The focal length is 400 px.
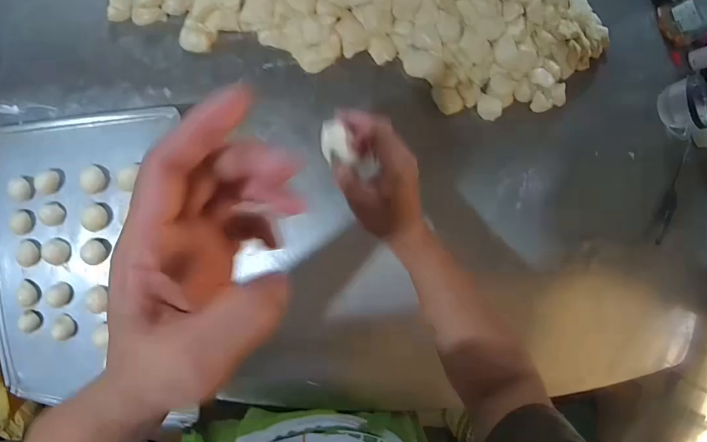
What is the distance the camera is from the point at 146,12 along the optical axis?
18.15 inches

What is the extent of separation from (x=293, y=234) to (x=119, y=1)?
425mm

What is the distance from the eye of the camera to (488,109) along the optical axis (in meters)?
0.570

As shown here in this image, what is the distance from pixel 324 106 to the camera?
0.537m

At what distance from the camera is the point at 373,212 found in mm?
413

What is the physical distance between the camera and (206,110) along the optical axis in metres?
0.154

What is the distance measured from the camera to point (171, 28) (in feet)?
1.617

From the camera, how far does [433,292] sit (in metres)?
0.431

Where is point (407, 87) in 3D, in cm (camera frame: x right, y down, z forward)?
(8.3, -18.8, 55.8)

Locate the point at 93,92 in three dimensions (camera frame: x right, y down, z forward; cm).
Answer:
(-36.9, -18.6, 47.1)

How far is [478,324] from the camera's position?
42.5cm

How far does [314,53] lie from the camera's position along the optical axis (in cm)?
51.3

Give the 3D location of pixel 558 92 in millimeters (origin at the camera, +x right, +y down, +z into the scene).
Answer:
(357, -200, 590)
